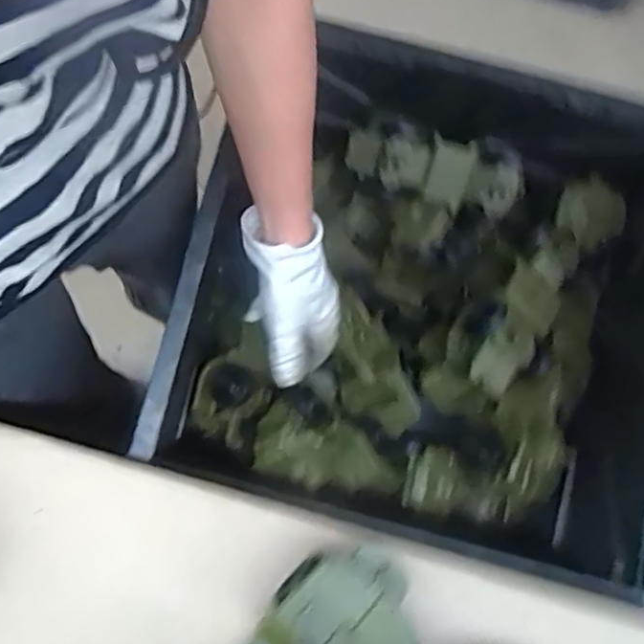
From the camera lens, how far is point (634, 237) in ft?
2.477

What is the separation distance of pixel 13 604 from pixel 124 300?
0.695m

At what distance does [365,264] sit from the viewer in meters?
0.767

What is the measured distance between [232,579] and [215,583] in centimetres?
1.2

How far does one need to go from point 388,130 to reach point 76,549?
49.6 centimetres

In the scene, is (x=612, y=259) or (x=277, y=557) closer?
(x=277, y=557)

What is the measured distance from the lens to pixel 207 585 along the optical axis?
19.09 inches

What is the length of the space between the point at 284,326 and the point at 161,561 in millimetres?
195

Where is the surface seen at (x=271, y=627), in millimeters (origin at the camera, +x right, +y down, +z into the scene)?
(-34, 195, 444)

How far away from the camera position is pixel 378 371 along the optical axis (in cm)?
73.2

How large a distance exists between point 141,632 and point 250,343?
0.291 metres

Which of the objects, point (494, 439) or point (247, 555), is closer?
point (247, 555)

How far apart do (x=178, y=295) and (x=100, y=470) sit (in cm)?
15.2

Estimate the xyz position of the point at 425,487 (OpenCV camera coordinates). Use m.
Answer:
(0.105, 0.171, 0.724)

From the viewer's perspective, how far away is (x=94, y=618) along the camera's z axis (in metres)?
0.477

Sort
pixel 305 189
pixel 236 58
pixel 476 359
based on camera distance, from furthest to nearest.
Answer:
pixel 476 359
pixel 305 189
pixel 236 58

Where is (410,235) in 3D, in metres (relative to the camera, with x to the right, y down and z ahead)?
(0.099, -0.100, 0.778)

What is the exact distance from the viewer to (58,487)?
48.5 centimetres

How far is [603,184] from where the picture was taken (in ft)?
2.351

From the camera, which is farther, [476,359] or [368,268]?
[368,268]

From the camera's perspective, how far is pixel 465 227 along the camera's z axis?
75.5 centimetres

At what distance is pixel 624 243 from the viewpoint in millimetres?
770

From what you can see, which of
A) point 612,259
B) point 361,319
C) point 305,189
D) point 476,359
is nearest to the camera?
point 305,189
